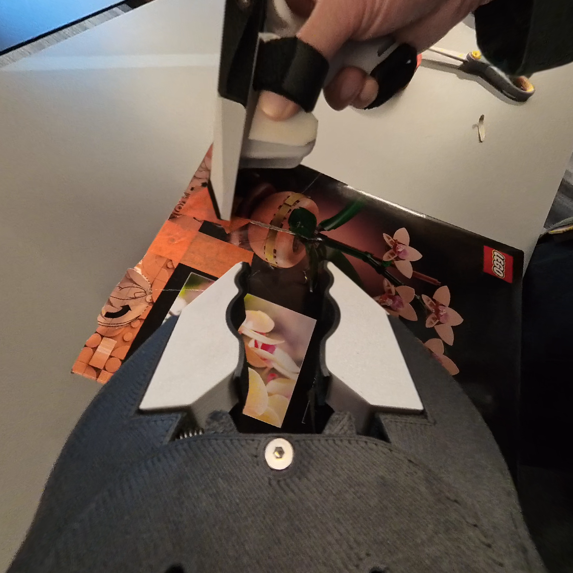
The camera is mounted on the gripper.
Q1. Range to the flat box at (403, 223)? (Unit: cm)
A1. 18.0

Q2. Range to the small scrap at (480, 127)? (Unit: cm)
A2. 33.6

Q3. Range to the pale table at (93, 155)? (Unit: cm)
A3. 23.9

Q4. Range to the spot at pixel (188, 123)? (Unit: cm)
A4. 26.8

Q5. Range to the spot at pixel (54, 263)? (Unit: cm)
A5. 20.3

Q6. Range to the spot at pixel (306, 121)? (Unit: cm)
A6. 14.2

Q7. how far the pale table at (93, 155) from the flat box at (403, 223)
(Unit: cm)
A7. 29.8

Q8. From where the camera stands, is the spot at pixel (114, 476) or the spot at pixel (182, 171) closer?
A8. spot at pixel (114, 476)

